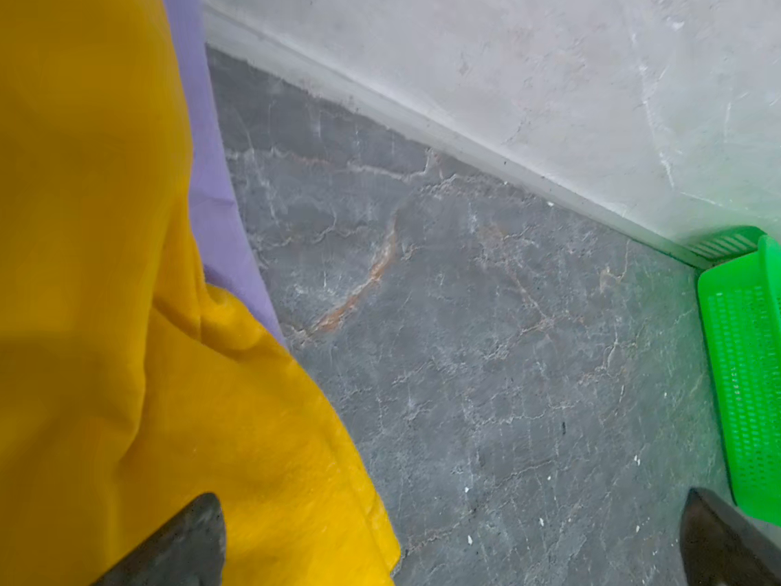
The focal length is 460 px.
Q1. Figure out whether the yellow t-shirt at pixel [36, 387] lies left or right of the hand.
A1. I'd say left.

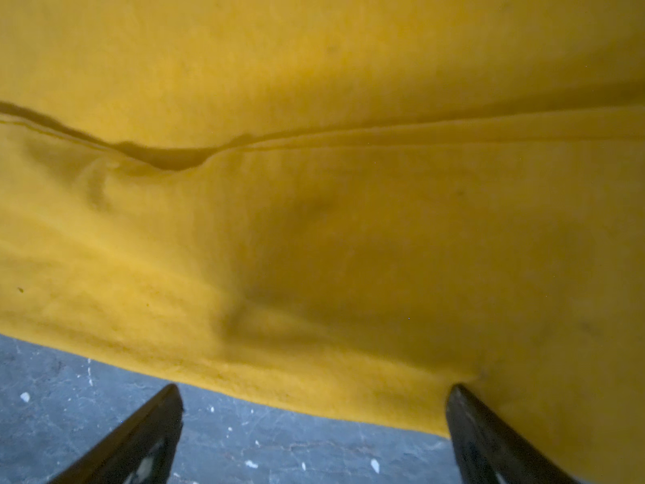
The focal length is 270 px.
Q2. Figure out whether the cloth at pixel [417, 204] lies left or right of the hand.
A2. I'd say right.

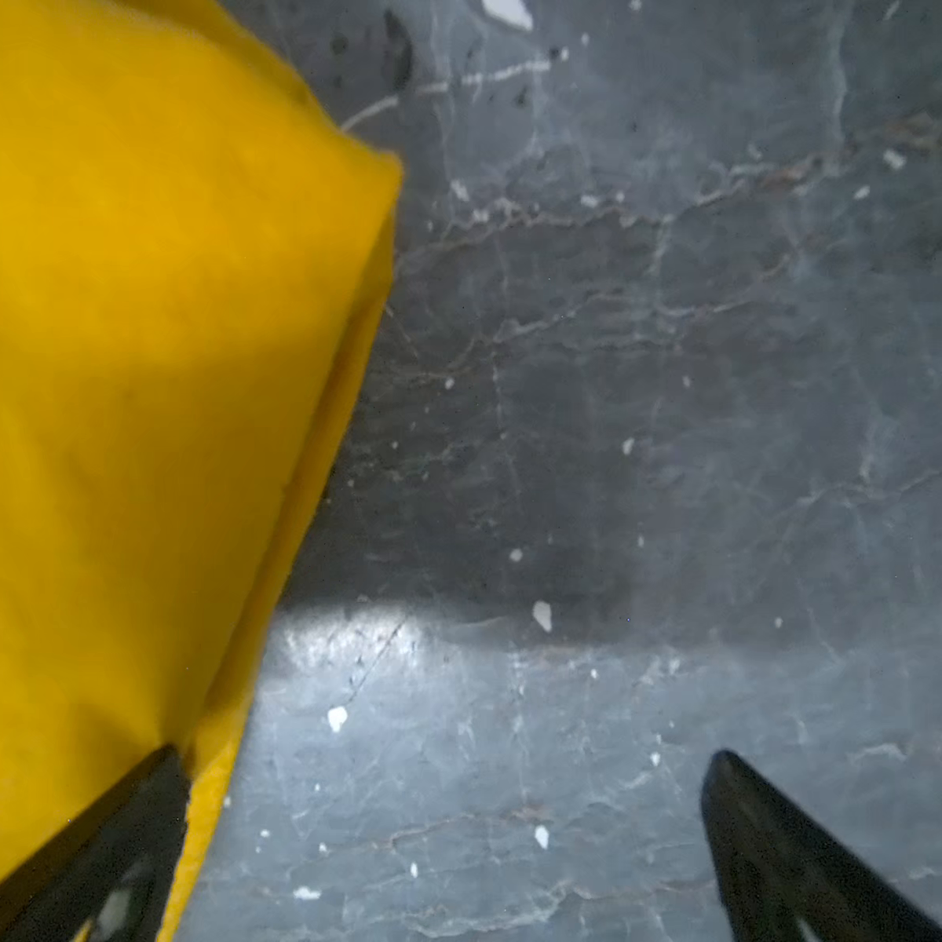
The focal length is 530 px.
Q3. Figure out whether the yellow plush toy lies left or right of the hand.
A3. I'd say left.

